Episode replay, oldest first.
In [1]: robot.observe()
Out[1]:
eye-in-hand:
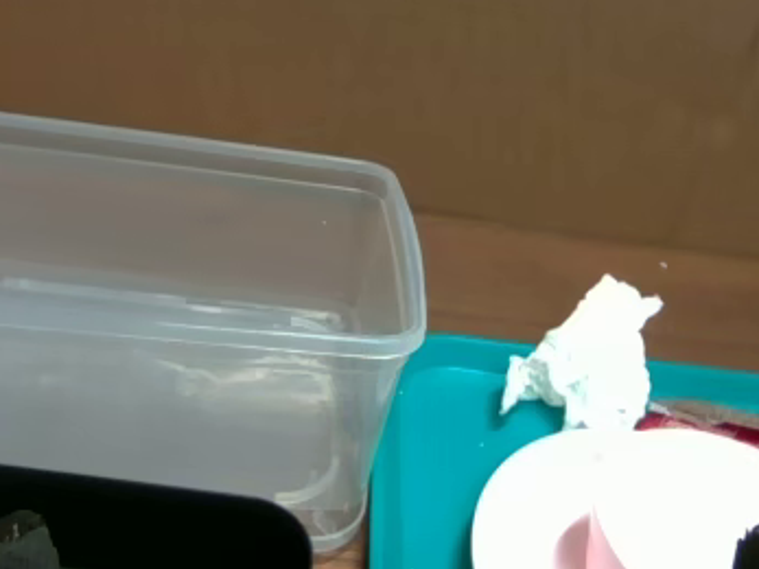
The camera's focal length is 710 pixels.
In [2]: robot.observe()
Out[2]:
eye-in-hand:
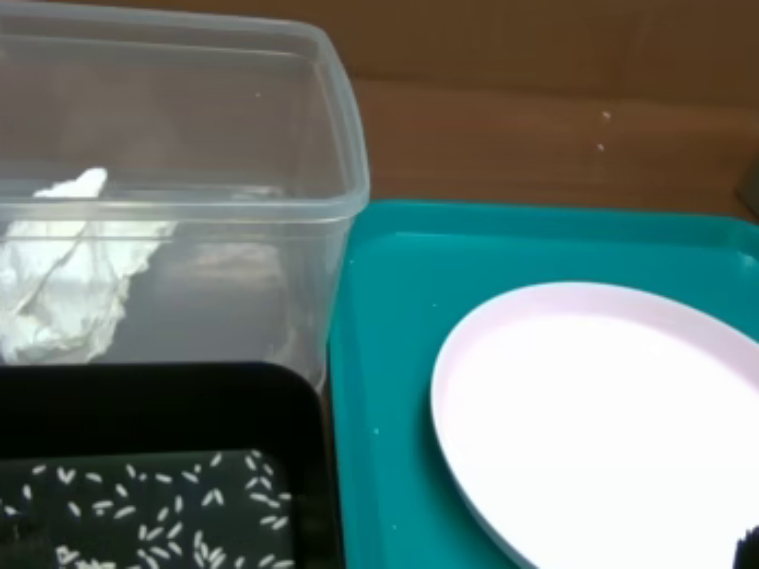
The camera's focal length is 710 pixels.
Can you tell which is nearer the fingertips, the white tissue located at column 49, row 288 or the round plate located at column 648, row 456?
Closer one's the white tissue.
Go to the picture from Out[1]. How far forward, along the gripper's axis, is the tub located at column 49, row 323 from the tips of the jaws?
Around 13.5 cm forward.
